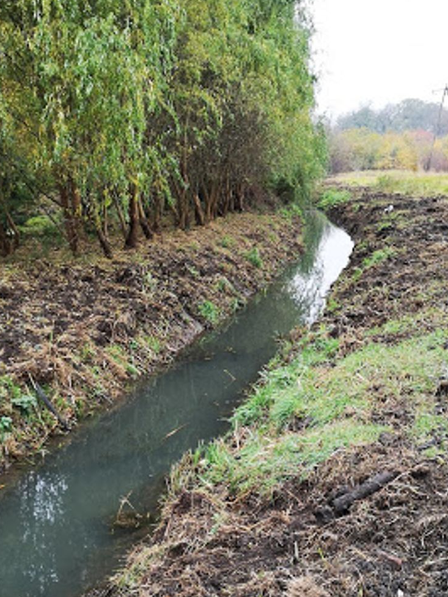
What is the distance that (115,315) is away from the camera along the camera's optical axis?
34.2ft

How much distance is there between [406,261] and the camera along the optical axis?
13.8 m

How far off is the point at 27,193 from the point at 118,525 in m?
9.88

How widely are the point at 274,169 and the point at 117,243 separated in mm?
11027

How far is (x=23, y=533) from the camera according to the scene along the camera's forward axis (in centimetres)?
585

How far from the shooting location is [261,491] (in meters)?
4.97

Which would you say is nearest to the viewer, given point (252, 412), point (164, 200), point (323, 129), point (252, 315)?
point (252, 412)

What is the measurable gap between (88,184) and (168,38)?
3826 mm

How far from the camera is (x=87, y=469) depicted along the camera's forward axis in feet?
23.3

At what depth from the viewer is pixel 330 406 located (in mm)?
6389

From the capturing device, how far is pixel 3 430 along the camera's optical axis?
23.6 ft

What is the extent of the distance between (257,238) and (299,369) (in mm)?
13326

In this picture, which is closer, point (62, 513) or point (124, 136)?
point (62, 513)

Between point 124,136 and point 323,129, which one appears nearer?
point 124,136

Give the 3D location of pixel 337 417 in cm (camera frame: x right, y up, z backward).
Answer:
(105, -110, -606)

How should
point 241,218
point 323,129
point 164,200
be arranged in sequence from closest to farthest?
point 164,200
point 241,218
point 323,129

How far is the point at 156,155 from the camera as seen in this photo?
11890 mm

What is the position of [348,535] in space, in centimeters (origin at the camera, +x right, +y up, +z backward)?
(79, -150, -410)

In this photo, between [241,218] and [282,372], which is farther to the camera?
[241,218]

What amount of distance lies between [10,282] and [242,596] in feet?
26.3

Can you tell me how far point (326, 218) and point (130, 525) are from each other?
1200 inches

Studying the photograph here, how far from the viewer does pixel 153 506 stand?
242 inches

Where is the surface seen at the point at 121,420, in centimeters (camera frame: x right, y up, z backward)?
(-134, -159, -848)
